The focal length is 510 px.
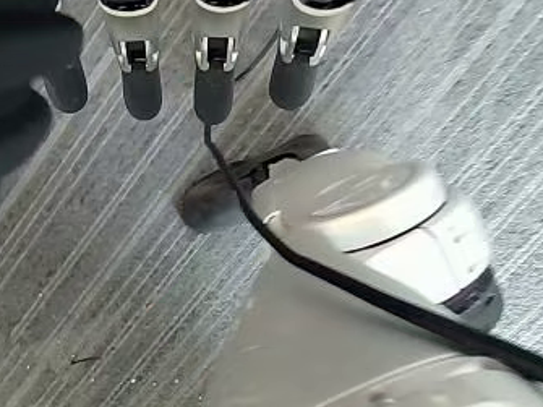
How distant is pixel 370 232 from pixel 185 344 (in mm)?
447

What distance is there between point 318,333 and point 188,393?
20.44 inches

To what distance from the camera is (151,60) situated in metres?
0.195

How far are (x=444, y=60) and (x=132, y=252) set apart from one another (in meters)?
0.408

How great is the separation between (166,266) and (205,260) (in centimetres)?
4.9

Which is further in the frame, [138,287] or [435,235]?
[138,287]

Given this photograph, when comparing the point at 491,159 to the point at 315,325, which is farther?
the point at 491,159

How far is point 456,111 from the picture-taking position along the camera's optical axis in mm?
600

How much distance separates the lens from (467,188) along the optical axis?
625 millimetres

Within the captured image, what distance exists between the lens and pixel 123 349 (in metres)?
0.646

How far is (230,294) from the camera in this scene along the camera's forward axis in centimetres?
63.9

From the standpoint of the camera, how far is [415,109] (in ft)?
1.953

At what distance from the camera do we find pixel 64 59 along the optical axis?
7.1 centimetres

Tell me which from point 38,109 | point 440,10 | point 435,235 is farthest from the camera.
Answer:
point 440,10

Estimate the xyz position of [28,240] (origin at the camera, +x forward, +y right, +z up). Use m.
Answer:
(0.594, -0.300, -0.048)

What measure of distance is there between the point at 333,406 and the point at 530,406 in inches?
1.95

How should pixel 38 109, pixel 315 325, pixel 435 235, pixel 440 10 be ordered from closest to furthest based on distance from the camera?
pixel 38 109 → pixel 315 325 → pixel 435 235 → pixel 440 10

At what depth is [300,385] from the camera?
17.8cm

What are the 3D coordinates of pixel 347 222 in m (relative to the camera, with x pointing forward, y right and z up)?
(0.266, 0.036, -0.009)

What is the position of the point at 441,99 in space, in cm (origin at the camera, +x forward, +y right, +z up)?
(59.5, 17.6, 11.2)

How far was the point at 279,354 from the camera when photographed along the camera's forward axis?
0.200 m

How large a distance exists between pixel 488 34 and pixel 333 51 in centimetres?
15.4

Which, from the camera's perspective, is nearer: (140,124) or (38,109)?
(38,109)
